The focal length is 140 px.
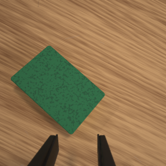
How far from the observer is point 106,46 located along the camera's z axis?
0.224m

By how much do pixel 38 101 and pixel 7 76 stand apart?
0.070 m

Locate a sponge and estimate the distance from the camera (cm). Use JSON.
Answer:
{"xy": [58, 88], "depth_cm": 16.8}

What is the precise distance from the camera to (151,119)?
0.200m

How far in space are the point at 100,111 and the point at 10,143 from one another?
0.119 metres

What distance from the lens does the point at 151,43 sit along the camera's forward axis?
0.233 meters

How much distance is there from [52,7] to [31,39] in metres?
0.067

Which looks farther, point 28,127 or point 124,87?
point 124,87

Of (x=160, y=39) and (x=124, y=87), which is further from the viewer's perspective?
(x=160, y=39)

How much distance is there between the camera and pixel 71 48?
8.56 inches

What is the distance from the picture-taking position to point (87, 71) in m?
0.210

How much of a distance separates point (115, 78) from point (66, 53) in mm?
85

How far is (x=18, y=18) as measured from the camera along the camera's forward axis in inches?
8.73

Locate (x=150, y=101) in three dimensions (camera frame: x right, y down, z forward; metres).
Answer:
(0.102, 0.028, 0.206)

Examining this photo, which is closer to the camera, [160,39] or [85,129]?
[85,129]

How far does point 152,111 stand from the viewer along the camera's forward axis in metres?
0.203

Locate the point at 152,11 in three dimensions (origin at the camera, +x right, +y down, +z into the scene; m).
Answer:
(0.128, -0.132, 0.252)

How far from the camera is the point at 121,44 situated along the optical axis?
227mm
